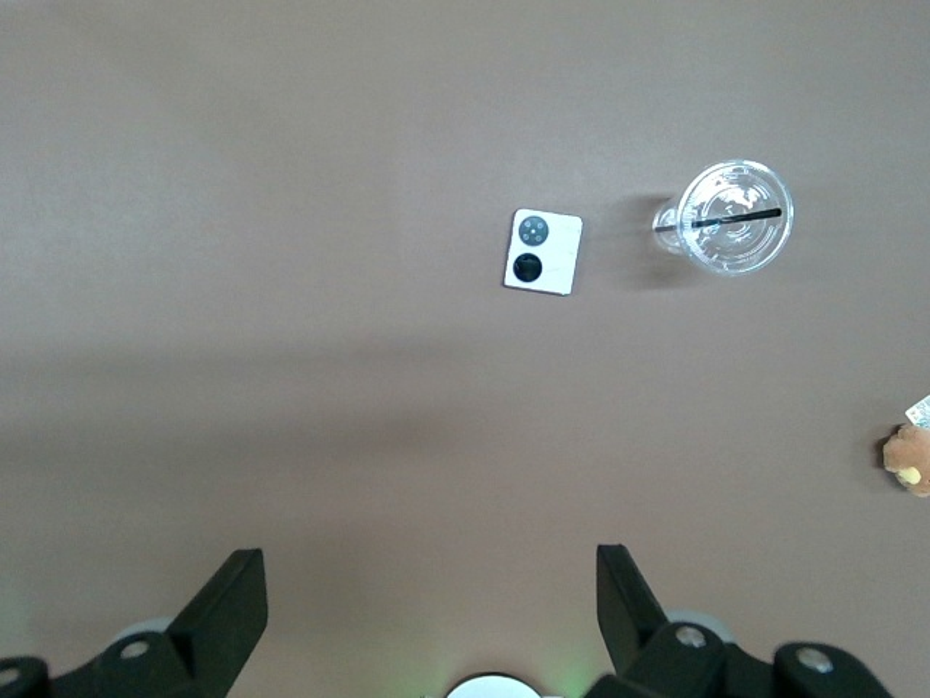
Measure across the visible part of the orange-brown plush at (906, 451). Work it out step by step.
Physical span ≈ 7.0 cm
Edge pixels: (906, 425), (906, 487)
Span in the image = 487 - 425 = 62 px
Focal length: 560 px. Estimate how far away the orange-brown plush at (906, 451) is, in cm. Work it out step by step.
Distance = focal length × physical span / span in the image = 560 × 7.0 / 62 = 63.2 cm
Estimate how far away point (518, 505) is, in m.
0.684
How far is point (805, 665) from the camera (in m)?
0.094
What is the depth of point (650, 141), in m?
0.604
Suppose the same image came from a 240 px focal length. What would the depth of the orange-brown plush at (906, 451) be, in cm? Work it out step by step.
Distance = focal length × physical span / span in the image = 240 × 7.0 / 62 = 27.1 cm
